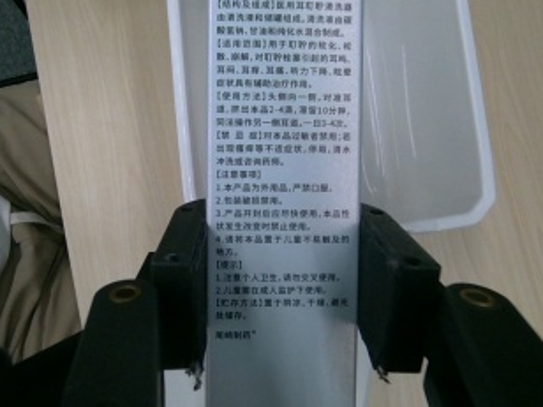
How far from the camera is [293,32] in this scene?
94 mm

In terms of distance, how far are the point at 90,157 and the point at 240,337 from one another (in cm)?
30.0

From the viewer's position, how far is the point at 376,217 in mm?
97

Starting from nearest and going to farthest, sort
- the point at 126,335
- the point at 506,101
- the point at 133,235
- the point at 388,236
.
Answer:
the point at 126,335
the point at 388,236
the point at 133,235
the point at 506,101

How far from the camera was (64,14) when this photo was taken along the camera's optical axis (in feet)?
1.133

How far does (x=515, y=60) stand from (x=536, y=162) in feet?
0.326

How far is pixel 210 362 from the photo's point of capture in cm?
9.2

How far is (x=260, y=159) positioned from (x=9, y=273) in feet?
1.382

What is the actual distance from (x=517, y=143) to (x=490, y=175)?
0.189 meters

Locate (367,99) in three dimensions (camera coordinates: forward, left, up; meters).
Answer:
(0.365, -0.089, 0.097)

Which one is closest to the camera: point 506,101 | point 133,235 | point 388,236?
point 388,236

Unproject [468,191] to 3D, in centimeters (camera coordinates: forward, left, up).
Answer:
(23.3, -11.4, 0.7)

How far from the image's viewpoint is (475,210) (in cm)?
22.5

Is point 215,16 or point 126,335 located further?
point 215,16

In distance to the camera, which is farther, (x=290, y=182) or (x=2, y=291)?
(x=2, y=291)

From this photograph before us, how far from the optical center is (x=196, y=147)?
0.699 ft

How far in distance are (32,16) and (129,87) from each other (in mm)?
117

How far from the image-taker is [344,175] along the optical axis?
0.313 feet

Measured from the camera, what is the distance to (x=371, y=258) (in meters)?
0.088

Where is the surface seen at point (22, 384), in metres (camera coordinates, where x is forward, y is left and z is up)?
(0.059, 0.041, -0.030)

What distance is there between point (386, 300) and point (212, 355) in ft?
0.141

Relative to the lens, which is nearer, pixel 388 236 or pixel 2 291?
pixel 388 236

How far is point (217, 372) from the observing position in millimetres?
92
